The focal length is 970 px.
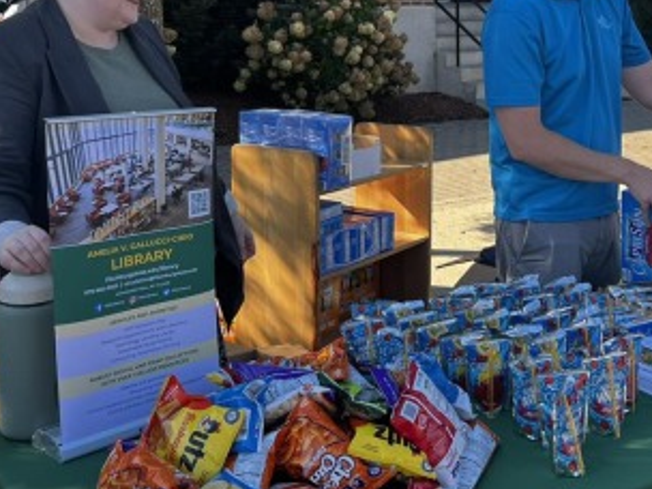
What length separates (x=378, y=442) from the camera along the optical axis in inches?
68.0

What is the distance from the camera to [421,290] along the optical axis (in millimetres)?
4819

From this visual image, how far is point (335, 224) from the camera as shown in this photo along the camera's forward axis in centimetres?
424

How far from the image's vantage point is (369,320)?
85.6 inches

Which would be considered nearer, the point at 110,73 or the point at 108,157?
the point at 108,157

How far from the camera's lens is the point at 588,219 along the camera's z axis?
9.22 feet

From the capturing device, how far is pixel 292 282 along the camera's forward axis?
4202 mm

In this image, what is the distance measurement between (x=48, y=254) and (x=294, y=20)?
8.79 metres

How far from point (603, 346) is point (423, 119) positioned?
9.68 metres

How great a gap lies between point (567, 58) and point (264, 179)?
1.82 m

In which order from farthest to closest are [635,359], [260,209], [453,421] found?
1. [260,209]
2. [635,359]
3. [453,421]

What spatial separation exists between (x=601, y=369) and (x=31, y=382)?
111cm

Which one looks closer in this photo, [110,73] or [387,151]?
[110,73]

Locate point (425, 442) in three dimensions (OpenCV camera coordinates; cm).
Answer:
(18, 35, 174)

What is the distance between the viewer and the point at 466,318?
221 cm

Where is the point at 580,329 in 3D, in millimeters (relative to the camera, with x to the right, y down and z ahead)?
(546, 183, 2067)

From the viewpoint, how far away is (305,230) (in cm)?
410

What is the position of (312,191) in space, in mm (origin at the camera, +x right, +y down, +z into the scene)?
(-54, -217, 4029)

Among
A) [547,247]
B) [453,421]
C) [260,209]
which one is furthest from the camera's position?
[260,209]

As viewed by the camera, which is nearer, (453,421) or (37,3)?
(453,421)

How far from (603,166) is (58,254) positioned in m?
1.44

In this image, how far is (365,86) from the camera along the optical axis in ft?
35.0

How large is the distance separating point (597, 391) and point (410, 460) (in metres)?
0.47
